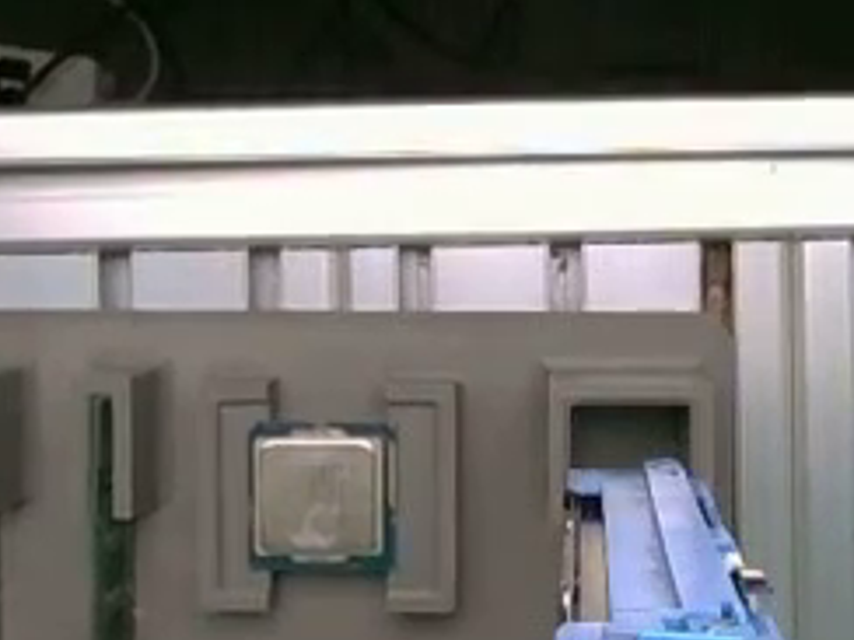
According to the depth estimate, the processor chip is 35 centimeters from the camera.
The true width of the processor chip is 3 centimeters.
